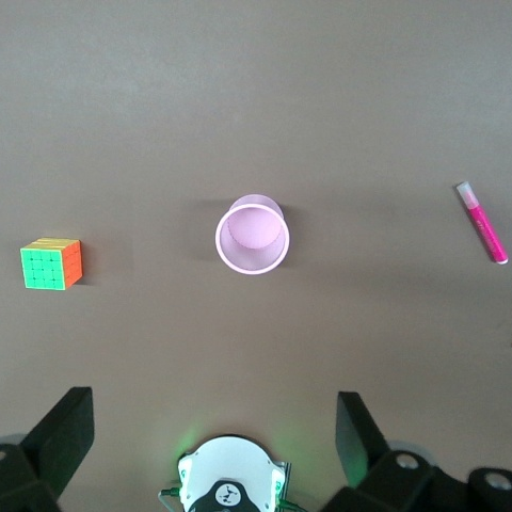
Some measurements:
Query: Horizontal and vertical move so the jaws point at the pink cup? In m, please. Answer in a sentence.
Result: To line the gripper up with the pink cup, it should move 0.027 m right and 0.061 m up.
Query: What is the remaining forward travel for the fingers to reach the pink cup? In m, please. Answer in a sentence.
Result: Depth-wise, along the approach, the pink cup lies in front of the fingers by 0.433 m.
